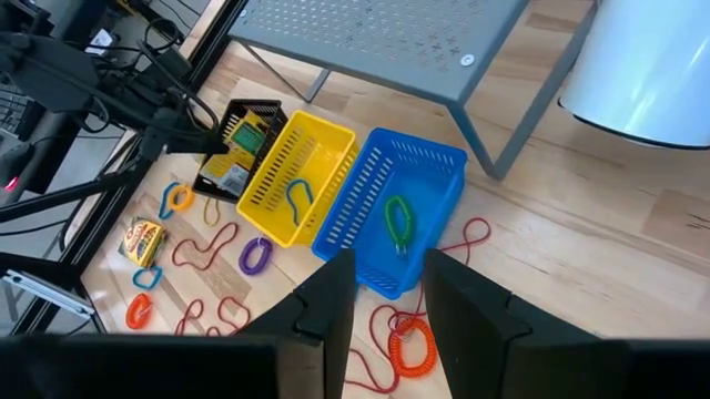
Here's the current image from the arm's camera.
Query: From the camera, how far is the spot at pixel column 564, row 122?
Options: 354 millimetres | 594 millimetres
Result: 354 millimetres
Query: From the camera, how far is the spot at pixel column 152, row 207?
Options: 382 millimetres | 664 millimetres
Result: 664 millimetres
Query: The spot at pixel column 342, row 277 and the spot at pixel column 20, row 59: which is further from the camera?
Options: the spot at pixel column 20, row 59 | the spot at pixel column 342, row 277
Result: the spot at pixel column 20, row 59
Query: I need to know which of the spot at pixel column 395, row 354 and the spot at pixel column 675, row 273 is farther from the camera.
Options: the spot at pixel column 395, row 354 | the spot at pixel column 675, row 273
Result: the spot at pixel column 395, row 354
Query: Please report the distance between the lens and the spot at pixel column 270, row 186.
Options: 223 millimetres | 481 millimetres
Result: 481 millimetres
